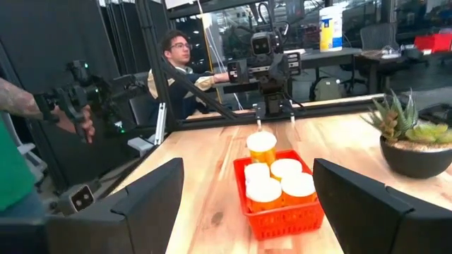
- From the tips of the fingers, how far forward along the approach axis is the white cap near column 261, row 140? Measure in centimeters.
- 23.3cm.
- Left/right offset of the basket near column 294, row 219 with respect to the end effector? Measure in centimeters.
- 7.1cm right.
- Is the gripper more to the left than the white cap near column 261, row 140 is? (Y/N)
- Y.
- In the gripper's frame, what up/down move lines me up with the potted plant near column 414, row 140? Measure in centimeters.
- 9.2cm down.
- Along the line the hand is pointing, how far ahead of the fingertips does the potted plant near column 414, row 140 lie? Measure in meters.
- 0.239m.
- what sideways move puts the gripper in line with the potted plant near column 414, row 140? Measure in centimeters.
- 28.6cm right.
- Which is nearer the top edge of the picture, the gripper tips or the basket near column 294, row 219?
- The gripper tips.
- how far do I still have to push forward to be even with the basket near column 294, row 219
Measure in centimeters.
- 13.5cm.
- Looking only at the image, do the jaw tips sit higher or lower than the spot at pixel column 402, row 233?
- Higher.
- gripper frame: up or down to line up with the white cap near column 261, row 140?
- Down.
